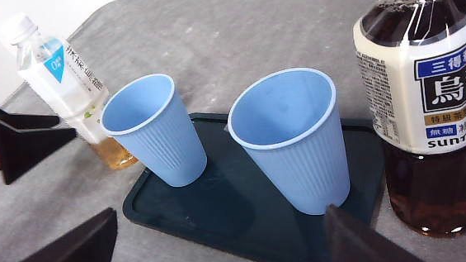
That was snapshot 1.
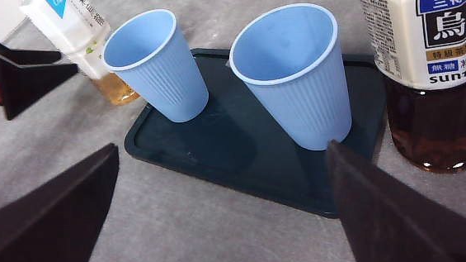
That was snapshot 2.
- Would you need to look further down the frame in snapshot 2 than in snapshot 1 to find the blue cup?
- no
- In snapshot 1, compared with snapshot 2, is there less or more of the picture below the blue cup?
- less
